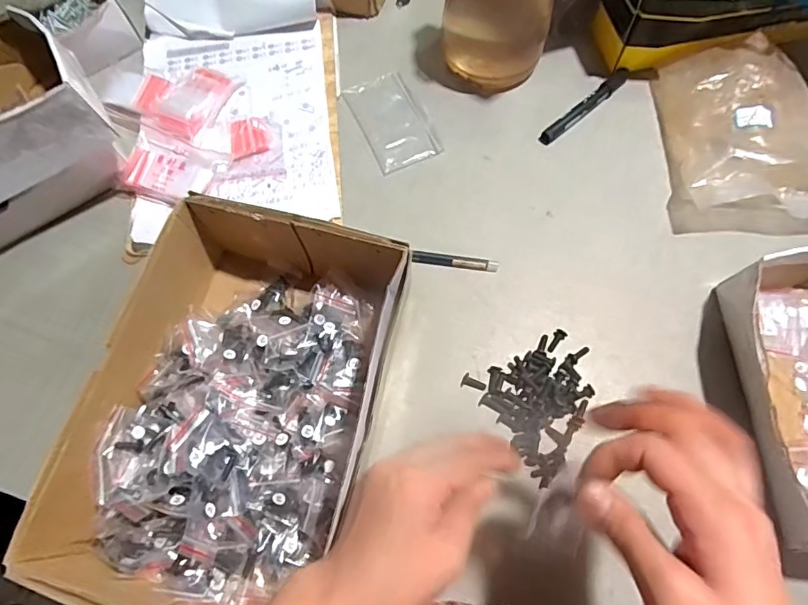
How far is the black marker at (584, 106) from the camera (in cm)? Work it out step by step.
Edge pixels: (541, 143), (628, 71)
Real size across the view: about 12.8 cm
Apparent size = sqrt((628 - 541)^2 + (143 - 71)^2) = 113 px
Focal length: about 500 px
Distance = focal length * real size / apparent size = 500 * 12.8 / 113 = 56.6 cm
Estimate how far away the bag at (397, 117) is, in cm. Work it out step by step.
Edge pixels: (370, 81), (414, 163)
Real size across the view: about 10.6 cm
Apparent size = sqrt((414 - 370)^2 + (163 - 81)^2) = 93 px
Distance = focal length * real size / apparent size = 500 * 10.6 / 93 = 57.0 cm
